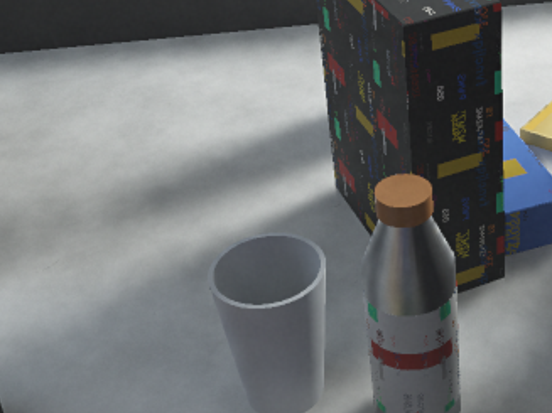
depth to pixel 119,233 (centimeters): 82.1
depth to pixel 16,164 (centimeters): 91.9
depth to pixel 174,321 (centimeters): 73.1
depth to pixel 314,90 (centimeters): 96.3
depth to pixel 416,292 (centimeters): 55.6
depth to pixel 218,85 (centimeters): 99.2
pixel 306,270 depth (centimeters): 63.8
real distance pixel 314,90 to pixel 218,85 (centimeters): 9.3
